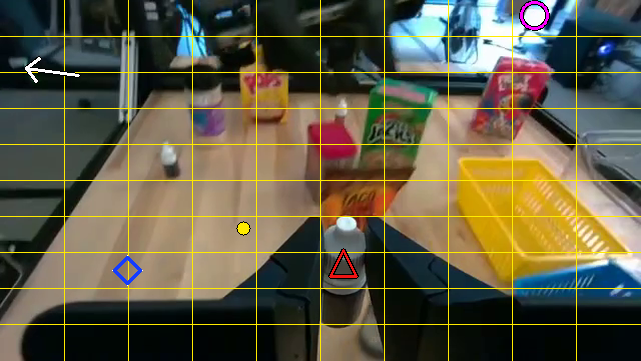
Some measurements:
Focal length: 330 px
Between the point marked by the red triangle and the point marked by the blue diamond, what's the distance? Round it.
30 centimeters
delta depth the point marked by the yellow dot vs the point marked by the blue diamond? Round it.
5 centimeters
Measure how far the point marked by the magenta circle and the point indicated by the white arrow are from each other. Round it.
492 centimeters
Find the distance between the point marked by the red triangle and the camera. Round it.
9 centimeters
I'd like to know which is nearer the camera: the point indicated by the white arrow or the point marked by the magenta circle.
The point indicated by the white arrow
